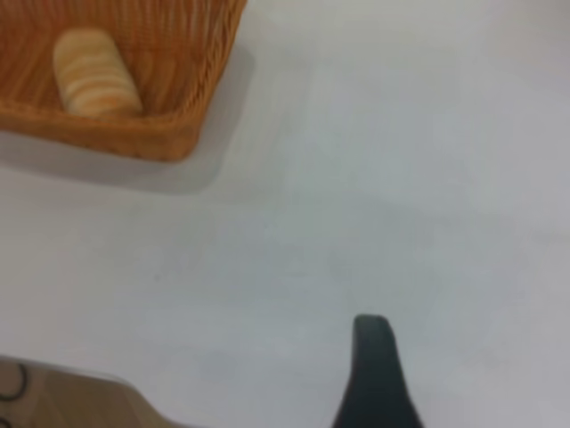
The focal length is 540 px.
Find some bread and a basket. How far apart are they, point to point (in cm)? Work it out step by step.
Bread: pixel (93, 71), depth: about 51.4 cm
Basket: pixel (134, 134), depth: about 46.2 cm
Difference in the image plane: about 8.4 cm
Depth difference = 51.4 - 46.2 = 5.2 cm
Distance = sqrt(difference in the image plane^2 + depth difference^2) = sqrt(8.4^2 + 5.2^2) = 9.9 cm
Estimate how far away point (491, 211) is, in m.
0.510
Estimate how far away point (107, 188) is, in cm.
51.2
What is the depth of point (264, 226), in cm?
49.6
